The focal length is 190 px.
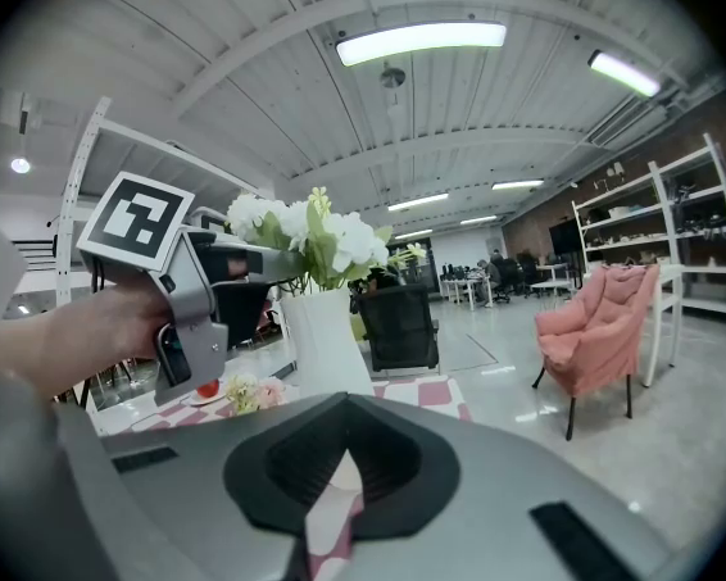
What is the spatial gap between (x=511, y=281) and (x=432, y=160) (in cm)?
392.6

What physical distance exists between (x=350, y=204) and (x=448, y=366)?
144.75 inches

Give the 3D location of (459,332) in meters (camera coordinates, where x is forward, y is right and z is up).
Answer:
(2.960, 1.586, -0.676)

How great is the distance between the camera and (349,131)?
201.1 centimetres

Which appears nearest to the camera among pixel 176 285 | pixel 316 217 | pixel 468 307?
pixel 176 285

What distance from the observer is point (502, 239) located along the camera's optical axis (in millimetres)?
4771

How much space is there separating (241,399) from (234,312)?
28.2 centimetres

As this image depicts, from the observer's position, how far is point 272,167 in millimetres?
2298

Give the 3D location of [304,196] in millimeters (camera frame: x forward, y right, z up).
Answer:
(3170, -1011, 1666)

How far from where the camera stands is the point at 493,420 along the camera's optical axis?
1.04m

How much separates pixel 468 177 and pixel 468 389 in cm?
410.4

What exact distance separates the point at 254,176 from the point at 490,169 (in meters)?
4.26

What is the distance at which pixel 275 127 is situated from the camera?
5.389ft

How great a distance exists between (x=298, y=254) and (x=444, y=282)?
17.077 feet

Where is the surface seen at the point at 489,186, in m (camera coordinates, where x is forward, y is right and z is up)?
(4.044, 3.099, 2.555)

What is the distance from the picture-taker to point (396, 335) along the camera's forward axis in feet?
4.35

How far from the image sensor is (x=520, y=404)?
1.08 metres

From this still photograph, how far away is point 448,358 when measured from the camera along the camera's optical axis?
2161 millimetres

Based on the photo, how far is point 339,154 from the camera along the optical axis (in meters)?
2.41

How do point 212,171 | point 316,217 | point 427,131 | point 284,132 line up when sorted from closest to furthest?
point 316,217 → point 212,171 → point 284,132 → point 427,131

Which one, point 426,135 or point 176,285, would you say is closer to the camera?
point 176,285

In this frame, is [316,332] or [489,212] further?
[489,212]

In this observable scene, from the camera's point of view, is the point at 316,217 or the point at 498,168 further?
the point at 498,168
